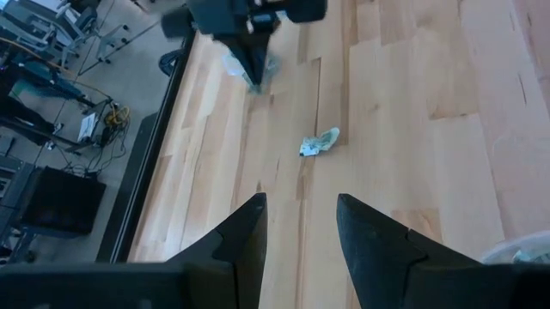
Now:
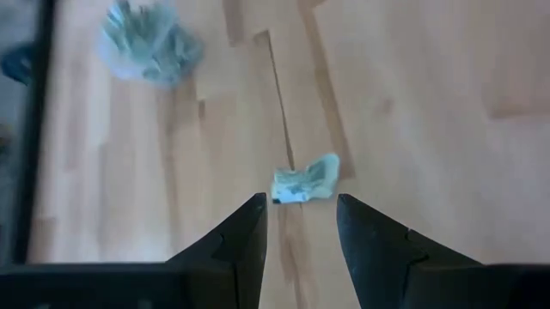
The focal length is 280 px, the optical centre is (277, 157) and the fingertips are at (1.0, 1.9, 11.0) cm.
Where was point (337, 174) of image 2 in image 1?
[336, 138]
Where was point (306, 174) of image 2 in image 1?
[320, 138]
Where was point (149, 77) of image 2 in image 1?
[245, 77]
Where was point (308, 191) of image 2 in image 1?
[319, 148]
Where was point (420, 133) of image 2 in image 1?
[389, 124]
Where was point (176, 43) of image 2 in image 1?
[265, 59]
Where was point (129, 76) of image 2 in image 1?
[234, 74]
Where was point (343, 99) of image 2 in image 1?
[352, 102]
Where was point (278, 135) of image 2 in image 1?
[312, 118]
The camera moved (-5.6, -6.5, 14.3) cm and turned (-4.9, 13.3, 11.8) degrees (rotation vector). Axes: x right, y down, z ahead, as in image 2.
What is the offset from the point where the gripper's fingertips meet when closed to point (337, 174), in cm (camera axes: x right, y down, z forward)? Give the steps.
Match in image 1: (336, 138)
Lens distortion: small
With the camera's turn undone = (336, 138) rotated by (4.9, -13.3, -11.8) degrees = (263, 109)
Parallax in x = 263 - 337 = -74 px
Pixels from centre = 263 - 277 = -14 px
Depth = (focal length × move right - pixels from centre × move ahead) / parallax = (280 × (-5.6) - (-14) × 14.3) / (-74) = (-1568 - (-200.2)) / (-74) = -1367.8 / (-74) = 18.5 cm
Right of the camera = (x - centre x) × depth / focal length = (337 - 277) × 18.5 / 280 = 4.0 cm
Down from the camera = (y - centre y) × depth / focal length = (174 - 157) × 18.5 / 280 = 1.1 cm
Offset = (right, down, depth) - fingertips = (4.0, 1.1, 18.5) - (1.0, 1.9, 11.0) = (3.0, -0.8, 7.5) cm
Would closing now pinch that exact spot? no
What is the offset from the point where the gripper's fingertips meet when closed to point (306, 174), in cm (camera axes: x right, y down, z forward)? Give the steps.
Match in image 1: (320, 138)
Lens distortion: small
With the camera's turn undone = (320, 138) rotated by (4.9, -13.3, -11.8) degrees = (248, 112)
Parallax in y = 112 - 174 = -62 px
Pixels from centre = 112 - 157 = -45 px
Depth = (focal length × move down - pixels from centre × move ahead) / parallax = (280 × (-6.5) - (-45) × 14.3) / (-62) = (-1820 - (-643.5)) / (-62) = -1176.5 / (-62) = 19.0 cm
Right of the camera = (x - centre x) × depth / focal length = (306 - 277) × 19.0 / 280 = 2.0 cm
Down from the camera = (y - centre y) × depth / focal length = (174 - 157) × 19.0 / 280 = 1.2 cm
Offset = (right, down, depth) - fingertips = (2.0, 1.2, 19.0) - (1.0, 1.9, 11.0) = (1.0, -0.7, 8.0) cm
Would closing now pinch that exact spot? no
